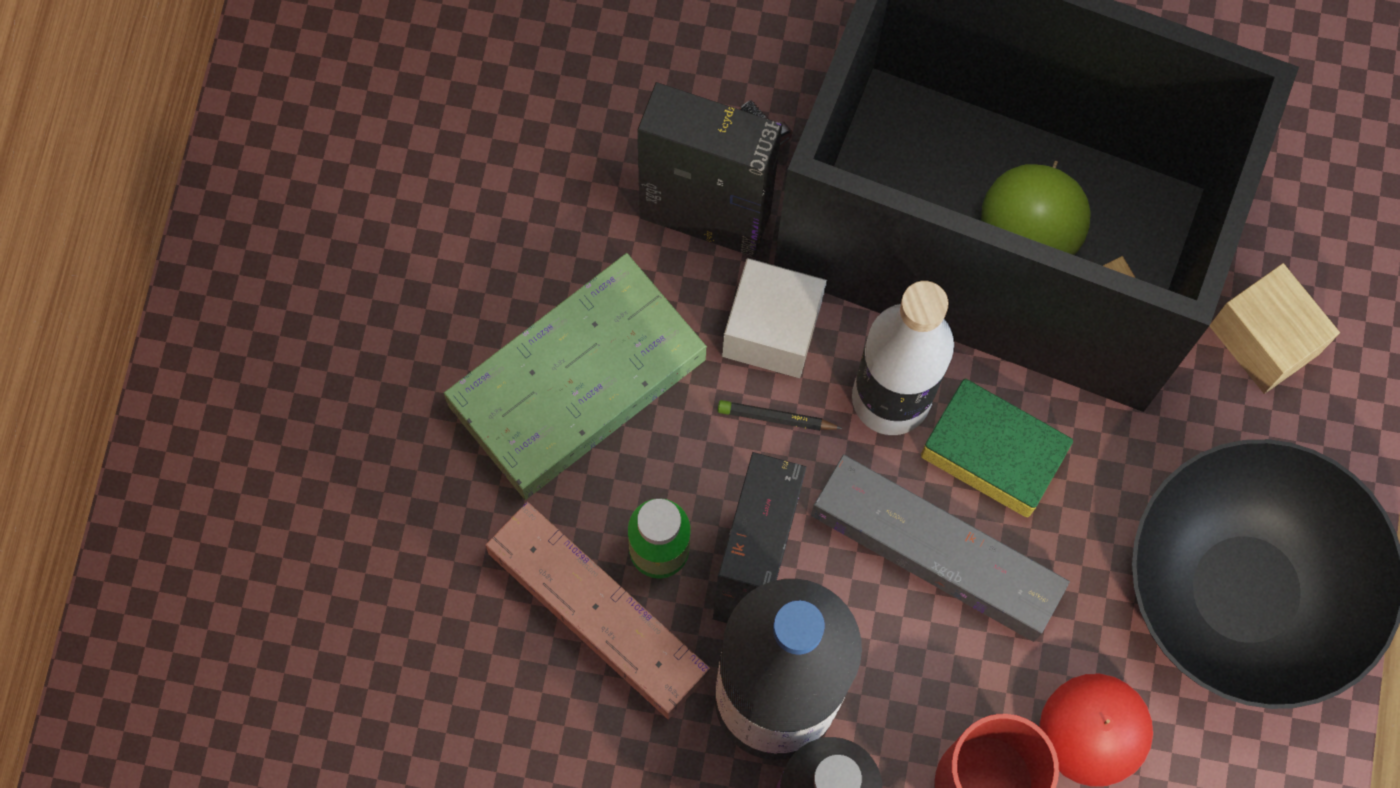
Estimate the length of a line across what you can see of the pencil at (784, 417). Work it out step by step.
Actual size ≈ 9.4 cm
Edges: (718, 406), (841, 427)
Size in the image = √((841 − 718)² + (427 − 406)²) = 125 px
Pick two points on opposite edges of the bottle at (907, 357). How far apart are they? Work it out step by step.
Actual size ≈ 5.8 cm
Edges: (865, 345), (945, 369)
Size in the image = √((945 − 865)² + (369 − 345)²) = 84 px
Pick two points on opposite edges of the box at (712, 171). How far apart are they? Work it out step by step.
Actual size ≈ 10.2 cm
Edges: (638, 147), (773, 192)
Size in the image = √((773 − 638)² + (192 − 147)²) = 142 px
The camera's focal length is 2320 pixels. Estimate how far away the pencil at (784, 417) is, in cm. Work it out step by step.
Distance = focal length × actual size ÷ size in the image = 2320 × 9.4 ÷ 125 = 174.5 cm
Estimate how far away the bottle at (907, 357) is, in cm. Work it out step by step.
Distance = focal length × actual size ÷ size in the image = 2320 × 5.8 ÷ 84 = 160.2 cm
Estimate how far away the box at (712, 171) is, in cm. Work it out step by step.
Distance = focal length × actual size ÷ size in the image = 2320 × 10.2 ÷ 142 = 166.6 cm
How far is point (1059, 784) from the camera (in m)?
1.676
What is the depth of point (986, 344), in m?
1.744
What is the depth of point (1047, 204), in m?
1.706
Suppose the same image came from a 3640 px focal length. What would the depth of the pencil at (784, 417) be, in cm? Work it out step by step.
Distance = focal length × actual size ÷ size in the image = 3640 × 9.4 ÷ 125 = 273.7 cm
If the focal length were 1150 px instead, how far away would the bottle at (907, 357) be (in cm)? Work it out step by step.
Distance = focal length × actual size ÷ size in the image = 1150 × 5.8 ÷ 84 = 79.4 cm
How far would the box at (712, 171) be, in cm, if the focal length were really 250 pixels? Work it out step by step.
Distance = focal length × actual size ÷ size in the image = 250 × 10.2 ÷ 142 = 18.0 cm
